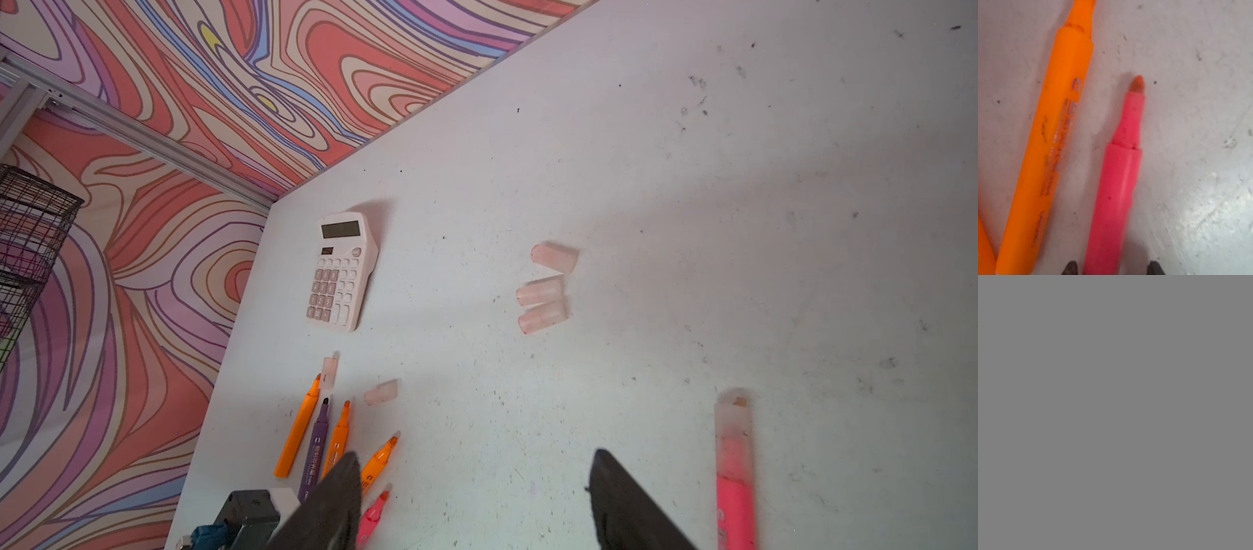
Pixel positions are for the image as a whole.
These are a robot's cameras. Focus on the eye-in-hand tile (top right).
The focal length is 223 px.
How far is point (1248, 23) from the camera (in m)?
0.088
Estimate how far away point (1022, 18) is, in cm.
9.2
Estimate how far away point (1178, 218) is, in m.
0.097
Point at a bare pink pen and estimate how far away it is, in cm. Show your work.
Position in the image: (1119, 189)
Endpoints: (1093, 211), (1128, 217)
Span in the image = sqrt((1128 - 1093)**2 + (217 - 211)**2) = 36 px
True span ~ 1.4 cm
Distance from the camera = focal length * true span / span in the image = 223 * 1.4 / 36 = 8.7 cm
